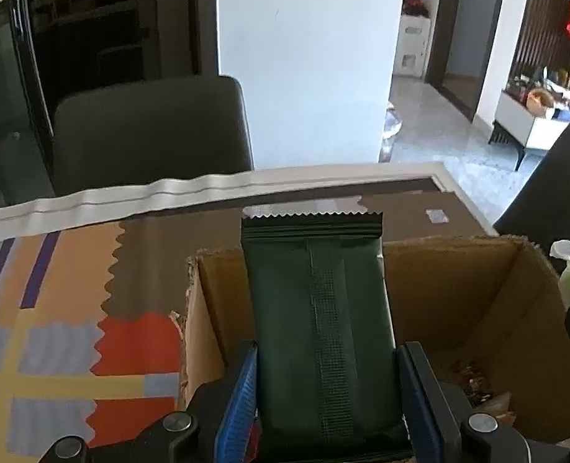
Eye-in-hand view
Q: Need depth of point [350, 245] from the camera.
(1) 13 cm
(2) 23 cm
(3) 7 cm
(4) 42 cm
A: (1) 13 cm
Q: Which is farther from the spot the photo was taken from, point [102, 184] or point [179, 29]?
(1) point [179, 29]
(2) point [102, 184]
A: (1) point [179, 29]
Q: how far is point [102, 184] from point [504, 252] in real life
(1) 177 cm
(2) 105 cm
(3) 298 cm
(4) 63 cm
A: (4) 63 cm
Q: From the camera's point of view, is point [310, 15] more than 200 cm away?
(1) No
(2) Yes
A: (1) No
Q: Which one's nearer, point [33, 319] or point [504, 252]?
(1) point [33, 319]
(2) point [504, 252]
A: (2) point [504, 252]
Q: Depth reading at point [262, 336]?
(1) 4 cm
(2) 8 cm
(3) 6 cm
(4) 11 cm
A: (4) 11 cm
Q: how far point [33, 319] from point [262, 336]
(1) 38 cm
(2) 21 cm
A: (1) 38 cm
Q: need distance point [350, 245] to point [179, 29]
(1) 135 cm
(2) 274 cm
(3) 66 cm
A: (1) 135 cm
